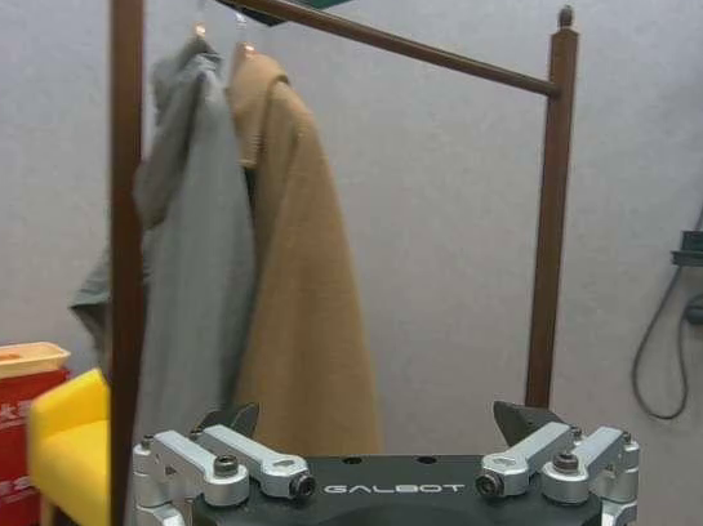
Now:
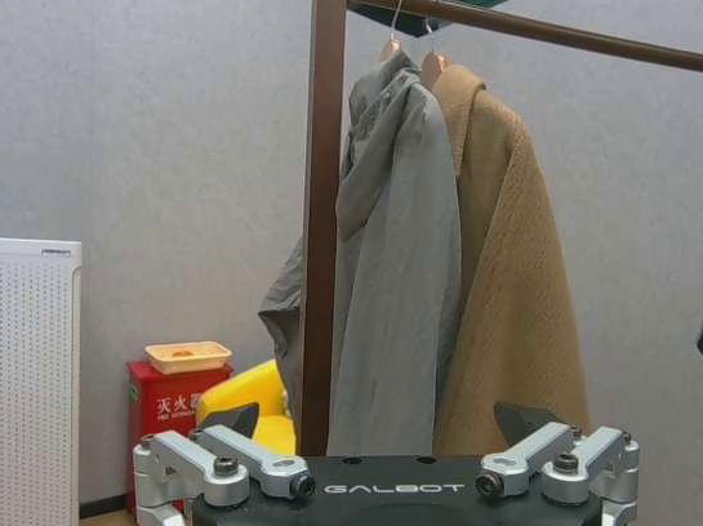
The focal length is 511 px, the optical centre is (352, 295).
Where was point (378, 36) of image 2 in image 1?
[228, 21]
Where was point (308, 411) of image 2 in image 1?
[117, 409]
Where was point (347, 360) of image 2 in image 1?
[150, 352]
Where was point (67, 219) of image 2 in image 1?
out of view
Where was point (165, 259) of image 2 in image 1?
out of view
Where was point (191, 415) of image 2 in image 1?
[19, 425]
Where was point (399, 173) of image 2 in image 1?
[192, 160]
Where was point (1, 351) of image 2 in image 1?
out of view
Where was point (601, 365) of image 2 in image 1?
[441, 347]
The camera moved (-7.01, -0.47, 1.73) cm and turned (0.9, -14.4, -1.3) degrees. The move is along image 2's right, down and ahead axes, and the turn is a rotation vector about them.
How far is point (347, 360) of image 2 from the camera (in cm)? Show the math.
Match in image 1: (150, 352)
Lens distortion: small
Corrected for the turn = (150, 352) rotated by (-0.9, 14.4, 1.3) degrees = (286, 353)
Parallax in x = 286 - 347 = -61 px
Pixels from centre = 286 - 352 = -66 px
Depth = (focal length · move right - pixels from centre · move ahead) / parallax = (511 · (-7.01) - (-66) · 1.73) / (-61) = (-3582.11 - (-114.18)) / (-61) = -3467.93 / (-61) = 56.9 cm
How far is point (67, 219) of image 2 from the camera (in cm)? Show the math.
Match in image 1: out of view, so can't triangulate
Depth by eye ≈ 179.7 cm
